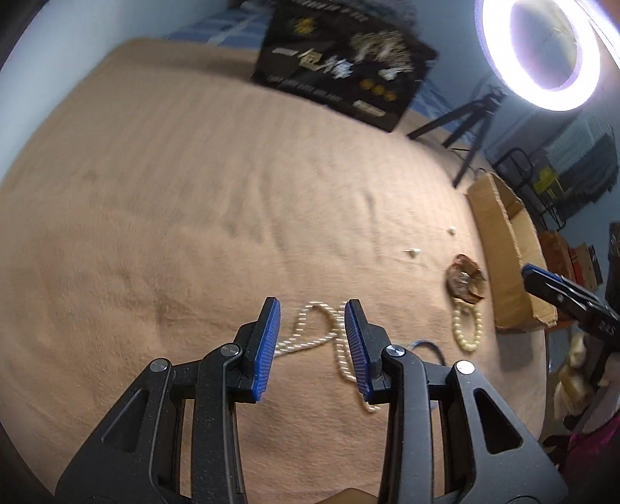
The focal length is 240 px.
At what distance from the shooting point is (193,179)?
17.9cm

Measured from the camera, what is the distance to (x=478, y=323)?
225 millimetres

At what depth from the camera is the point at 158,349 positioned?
0.389ft

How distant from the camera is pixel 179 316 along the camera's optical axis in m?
0.134

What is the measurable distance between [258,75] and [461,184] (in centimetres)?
39.0

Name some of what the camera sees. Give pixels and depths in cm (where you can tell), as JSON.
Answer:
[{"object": "tan blanket", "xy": [194, 217], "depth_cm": 16.6}, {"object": "pearl necklace", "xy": [322, 333]}, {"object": "cardboard box", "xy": [512, 264], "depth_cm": 23.2}, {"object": "brown-strap watch", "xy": [467, 279], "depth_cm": 21.8}, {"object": "blue ring", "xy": [425, 344]}, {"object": "pale bead bracelet", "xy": [469, 330]}]

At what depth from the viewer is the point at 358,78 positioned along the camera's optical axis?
0.899 feet

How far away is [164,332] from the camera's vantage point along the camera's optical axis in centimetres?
12.5

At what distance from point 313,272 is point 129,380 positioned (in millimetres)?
158

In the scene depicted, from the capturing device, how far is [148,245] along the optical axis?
14.3cm

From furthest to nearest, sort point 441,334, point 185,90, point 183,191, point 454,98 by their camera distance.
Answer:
point 454,98, point 185,90, point 441,334, point 183,191

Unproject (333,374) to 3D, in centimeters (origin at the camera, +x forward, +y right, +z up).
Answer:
(15.2, 1.6, -9.3)

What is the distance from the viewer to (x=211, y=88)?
0.241m

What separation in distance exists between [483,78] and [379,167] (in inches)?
71.80

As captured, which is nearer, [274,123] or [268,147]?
[268,147]

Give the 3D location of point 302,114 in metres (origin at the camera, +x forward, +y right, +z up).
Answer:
(0.276, -0.010, 0.167)

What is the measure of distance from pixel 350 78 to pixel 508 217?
1.401ft

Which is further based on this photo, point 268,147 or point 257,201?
point 268,147
